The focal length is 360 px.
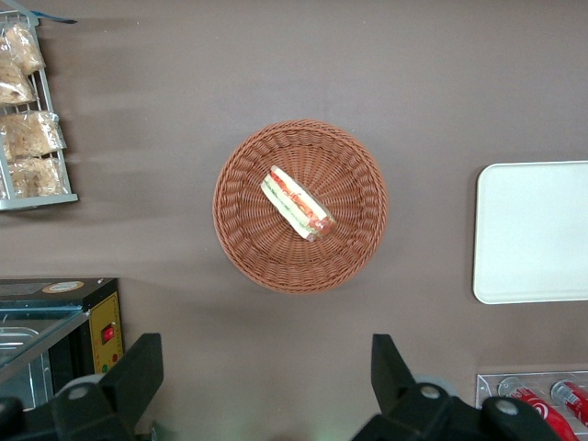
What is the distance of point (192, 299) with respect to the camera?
2.121ft

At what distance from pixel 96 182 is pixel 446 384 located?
2.467 feet

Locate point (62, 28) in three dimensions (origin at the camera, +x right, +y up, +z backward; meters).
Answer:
(-0.376, 0.318, -0.571)

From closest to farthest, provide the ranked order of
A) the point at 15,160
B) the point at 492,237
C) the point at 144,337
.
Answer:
the point at 144,337
the point at 15,160
the point at 492,237

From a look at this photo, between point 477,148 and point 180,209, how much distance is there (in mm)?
528

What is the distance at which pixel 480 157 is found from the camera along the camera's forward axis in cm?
62.0

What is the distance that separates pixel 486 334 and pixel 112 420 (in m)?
0.73

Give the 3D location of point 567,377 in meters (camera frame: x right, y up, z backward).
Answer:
(0.522, -0.293, -0.684)

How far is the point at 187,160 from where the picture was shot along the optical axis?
0.61 meters

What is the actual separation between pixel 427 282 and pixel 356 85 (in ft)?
1.22

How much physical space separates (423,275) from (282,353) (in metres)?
0.30

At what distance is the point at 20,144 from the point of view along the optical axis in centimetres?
54.7

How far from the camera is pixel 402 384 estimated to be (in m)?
0.11

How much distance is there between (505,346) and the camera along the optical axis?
2.217 ft

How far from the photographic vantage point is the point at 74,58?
0.58 meters

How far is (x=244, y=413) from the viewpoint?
677 mm

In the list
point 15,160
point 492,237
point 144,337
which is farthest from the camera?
point 492,237

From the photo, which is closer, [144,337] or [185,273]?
[144,337]

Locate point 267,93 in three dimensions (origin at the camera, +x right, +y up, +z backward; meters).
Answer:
(-0.048, 0.221, -0.595)

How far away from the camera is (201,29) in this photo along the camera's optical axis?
57.8 cm

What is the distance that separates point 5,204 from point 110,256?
0.670 feet

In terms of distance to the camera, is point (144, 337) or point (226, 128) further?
point (226, 128)

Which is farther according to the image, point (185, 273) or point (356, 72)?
point (185, 273)
